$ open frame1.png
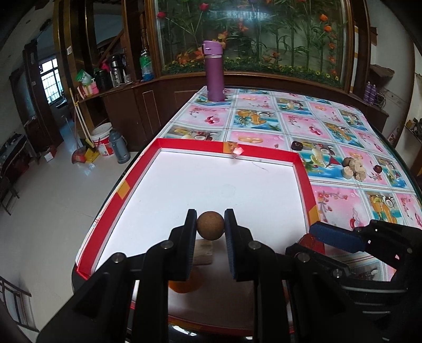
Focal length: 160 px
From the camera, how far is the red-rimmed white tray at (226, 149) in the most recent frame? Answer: 27.4 cm
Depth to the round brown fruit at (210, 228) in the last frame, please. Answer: 10.6 cm
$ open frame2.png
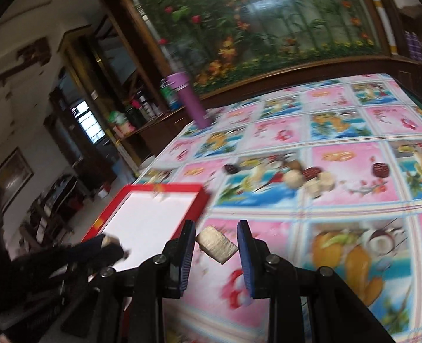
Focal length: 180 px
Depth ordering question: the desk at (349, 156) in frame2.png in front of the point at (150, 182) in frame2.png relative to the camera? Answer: Yes
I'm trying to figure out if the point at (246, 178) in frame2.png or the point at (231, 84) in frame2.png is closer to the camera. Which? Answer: The point at (246, 178) in frame2.png
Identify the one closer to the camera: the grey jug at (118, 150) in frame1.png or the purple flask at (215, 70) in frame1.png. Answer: The purple flask
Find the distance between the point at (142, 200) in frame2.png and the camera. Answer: 39.0 cm
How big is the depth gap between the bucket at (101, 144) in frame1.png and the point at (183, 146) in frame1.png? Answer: 119.8 cm
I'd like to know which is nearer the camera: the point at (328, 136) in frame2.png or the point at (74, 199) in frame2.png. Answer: The point at (328, 136) in frame2.png
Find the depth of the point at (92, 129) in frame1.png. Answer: 158.1 cm
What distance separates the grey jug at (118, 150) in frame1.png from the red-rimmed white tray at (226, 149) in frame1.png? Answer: 150.1 cm
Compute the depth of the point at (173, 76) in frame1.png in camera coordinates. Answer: 117.9 cm
